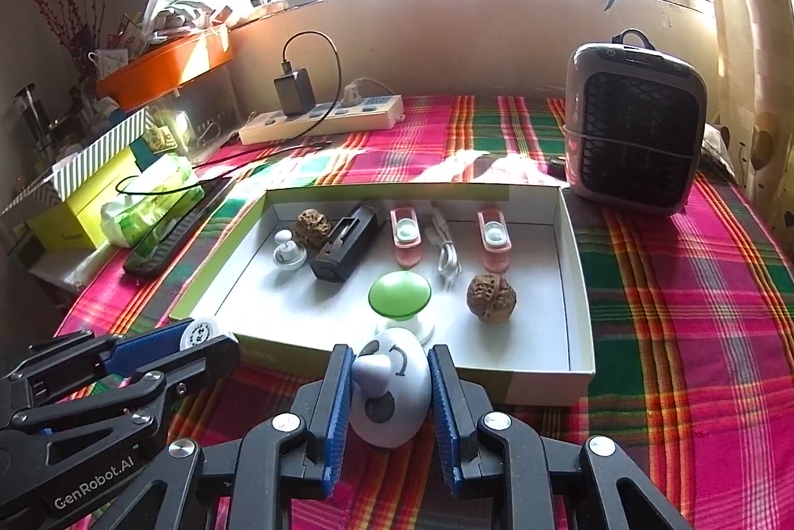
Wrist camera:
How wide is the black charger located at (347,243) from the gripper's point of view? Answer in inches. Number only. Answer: 1.0
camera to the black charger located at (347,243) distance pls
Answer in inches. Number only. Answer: 9.4
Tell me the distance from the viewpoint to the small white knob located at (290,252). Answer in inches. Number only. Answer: 9.7
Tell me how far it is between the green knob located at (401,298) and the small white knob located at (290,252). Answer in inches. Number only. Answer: 4.2
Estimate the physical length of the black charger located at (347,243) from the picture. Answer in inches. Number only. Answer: 2.6
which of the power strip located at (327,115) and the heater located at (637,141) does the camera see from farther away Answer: power strip
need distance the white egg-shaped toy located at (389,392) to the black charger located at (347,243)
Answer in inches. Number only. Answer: 5.8
